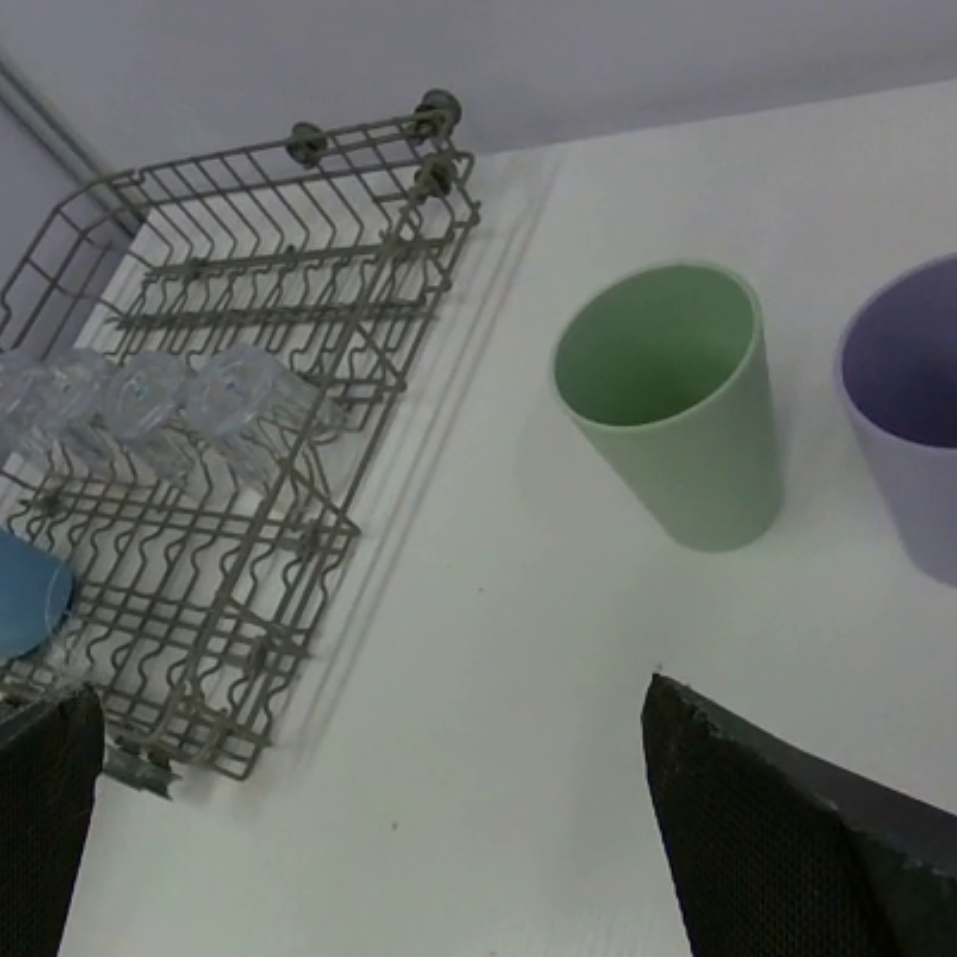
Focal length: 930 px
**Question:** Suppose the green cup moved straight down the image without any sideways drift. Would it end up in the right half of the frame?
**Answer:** yes

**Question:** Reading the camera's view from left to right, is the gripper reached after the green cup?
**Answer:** no

